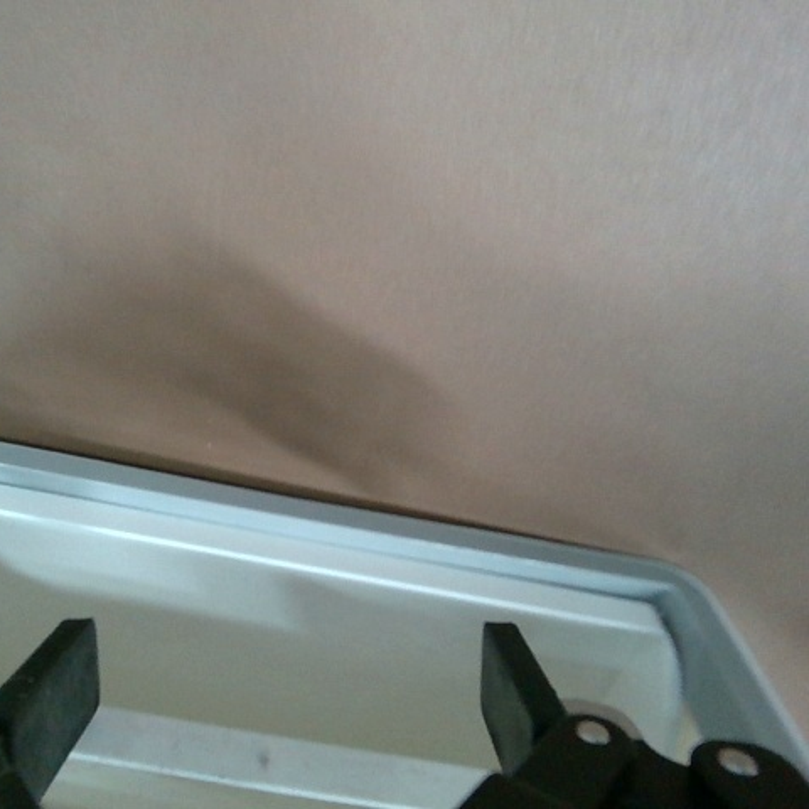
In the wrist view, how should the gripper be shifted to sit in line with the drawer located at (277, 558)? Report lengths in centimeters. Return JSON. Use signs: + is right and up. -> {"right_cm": -0.6, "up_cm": 1.5}
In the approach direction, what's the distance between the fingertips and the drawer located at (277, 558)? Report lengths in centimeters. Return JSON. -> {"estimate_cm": 3.3}
